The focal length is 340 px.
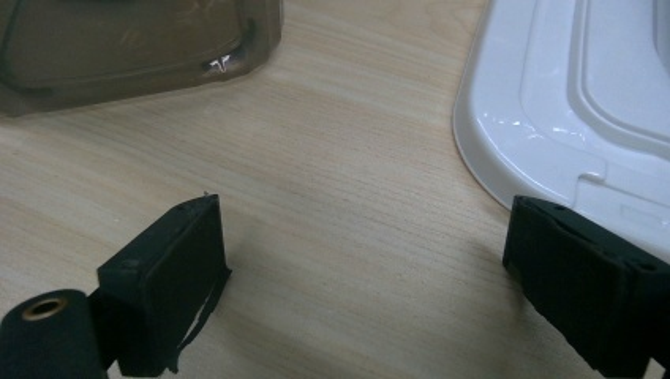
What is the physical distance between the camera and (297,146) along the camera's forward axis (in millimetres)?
123

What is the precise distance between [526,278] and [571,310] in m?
0.013

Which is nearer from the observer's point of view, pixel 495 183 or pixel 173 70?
pixel 495 183

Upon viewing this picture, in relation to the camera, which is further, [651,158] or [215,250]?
[651,158]

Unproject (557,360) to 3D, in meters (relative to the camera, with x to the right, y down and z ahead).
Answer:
(0.059, 0.046, 0.090)

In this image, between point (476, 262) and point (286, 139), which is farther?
point (286, 139)

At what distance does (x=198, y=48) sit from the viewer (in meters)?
0.143

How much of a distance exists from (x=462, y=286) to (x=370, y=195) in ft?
0.129

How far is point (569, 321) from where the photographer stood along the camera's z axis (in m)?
0.069

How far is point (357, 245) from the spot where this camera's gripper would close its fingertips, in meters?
0.013

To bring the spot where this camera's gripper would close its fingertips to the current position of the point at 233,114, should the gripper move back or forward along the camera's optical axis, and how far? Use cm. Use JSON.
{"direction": "forward", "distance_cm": 1.8}

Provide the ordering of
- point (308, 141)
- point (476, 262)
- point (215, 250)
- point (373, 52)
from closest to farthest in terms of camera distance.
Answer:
point (215, 250) < point (476, 262) < point (308, 141) < point (373, 52)

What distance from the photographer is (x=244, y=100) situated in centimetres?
13.4

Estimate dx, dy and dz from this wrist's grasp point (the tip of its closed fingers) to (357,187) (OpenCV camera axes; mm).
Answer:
(-1, -7, 3)

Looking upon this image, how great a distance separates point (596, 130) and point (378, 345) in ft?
0.332

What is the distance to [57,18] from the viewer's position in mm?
152

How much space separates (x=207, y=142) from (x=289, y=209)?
4.1 cm

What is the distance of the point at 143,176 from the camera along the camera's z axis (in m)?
0.118

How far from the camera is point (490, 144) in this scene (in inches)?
4.30

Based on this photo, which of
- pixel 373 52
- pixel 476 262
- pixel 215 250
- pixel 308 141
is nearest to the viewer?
pixel 215 250

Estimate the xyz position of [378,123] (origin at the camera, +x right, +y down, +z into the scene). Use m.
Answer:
(0.016, -0.024, 0.128)

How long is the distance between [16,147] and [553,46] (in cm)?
20.6

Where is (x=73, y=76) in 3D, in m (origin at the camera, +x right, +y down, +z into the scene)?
(-0.105, -0.045, 0.137)

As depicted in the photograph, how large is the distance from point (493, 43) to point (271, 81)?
0.088 m

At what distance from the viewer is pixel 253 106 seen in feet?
0.432

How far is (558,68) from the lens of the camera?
12.9 cm

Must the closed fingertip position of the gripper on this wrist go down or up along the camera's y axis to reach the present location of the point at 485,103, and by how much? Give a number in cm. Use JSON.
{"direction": "up", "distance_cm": 3.6}
